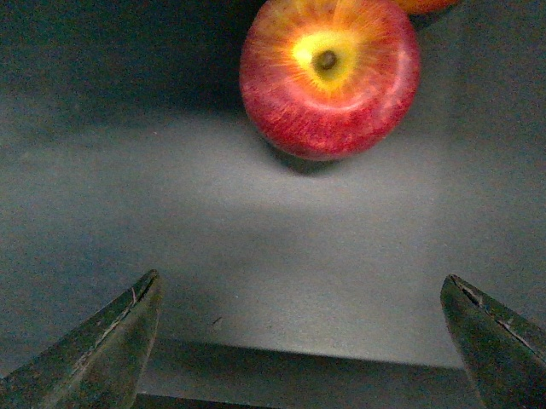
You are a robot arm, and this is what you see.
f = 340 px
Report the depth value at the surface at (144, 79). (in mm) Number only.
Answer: 199
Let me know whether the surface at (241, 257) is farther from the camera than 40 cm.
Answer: no
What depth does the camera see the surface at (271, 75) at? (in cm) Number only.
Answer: 13.4
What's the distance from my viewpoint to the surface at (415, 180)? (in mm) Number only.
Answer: 203
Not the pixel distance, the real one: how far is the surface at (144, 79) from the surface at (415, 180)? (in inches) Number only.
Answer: 6.7
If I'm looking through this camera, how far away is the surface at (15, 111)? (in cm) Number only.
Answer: 20.1
